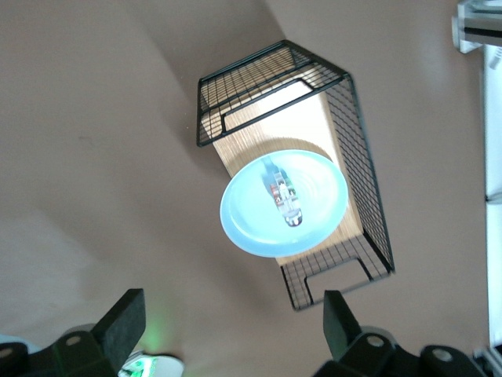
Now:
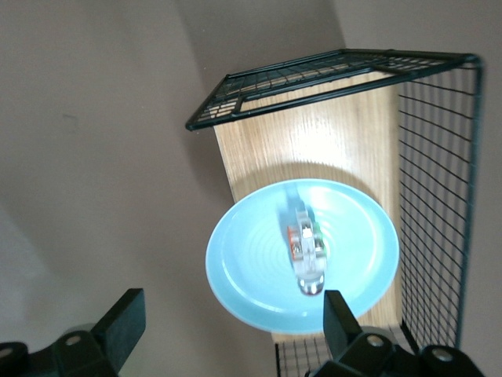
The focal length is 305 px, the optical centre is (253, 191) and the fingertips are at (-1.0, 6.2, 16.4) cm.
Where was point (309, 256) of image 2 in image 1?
[287, 201]
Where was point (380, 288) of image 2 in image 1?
[341, 211]
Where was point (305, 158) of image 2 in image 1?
[271, 137]
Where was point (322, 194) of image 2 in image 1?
[288, 158]
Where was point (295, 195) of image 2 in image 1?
[270, 163]
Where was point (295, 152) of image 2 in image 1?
[264, 135]
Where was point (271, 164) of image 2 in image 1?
[250, 146]
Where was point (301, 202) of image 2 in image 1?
[275, 167]
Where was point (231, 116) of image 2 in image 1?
[222, 134]
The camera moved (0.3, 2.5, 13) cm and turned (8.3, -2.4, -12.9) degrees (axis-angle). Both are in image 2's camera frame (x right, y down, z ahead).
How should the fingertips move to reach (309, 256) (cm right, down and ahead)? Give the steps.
Match in image 1: (287, 201)
Lens distortion: small, but the point shifts too little to triangulate reliably
Depth ~ 26.7 cm
Right of the camera = (x - centre x) * depth / focal length = (309 - 253) * 26.7 / 305 = 4.9 cm
Down from the camera = (y - centre y) * depth / focal length = (256 - 191) * 26.7 / 305 = 5.7 cm
From the fingertips = (right, down, depth) - fingertips = (4.9, 5.7, 26.7) - (-1.0, 6.2, 16.4) = (5.9, -0.5, 10.3) cm
Is that point where the fingertips would close? no
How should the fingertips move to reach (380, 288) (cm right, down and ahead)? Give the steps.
Match in image 1: (341, 211)
Lens distortion: small
Without the rotation = (341, 211) rotated by (-8.3, 2.4, 12.9) degrees = (345, 278)
Shift in x = 345 - 380 = -35 px
Pixels from centre = 345 - 253 = 92 px
Depth = (focal length * move right - pixels from centre * move ahead) / shift = (305 * 0.3 - 92 * 13) / (-35) = (91.5 - 1196) / (-35) = -1104.5 / (-35) = 31.6 cm
Right of the camera = (x - centre x) * depth / focal length = (380 - 253) * 31.6 / 305 = 13.2 cm
Down from the camera = (y - centre y) * depth / focal length = (288 - 191) * 31.6 / 305 = 10.0 cm
From the fingertips = (right, down, depth) - fingertips = (13.2, 10.0, 31.6) - (-1.0, 6.2, 16.4) = (14.2, 3.8, 15.2) cm
Is that point where the fingertips would close? no
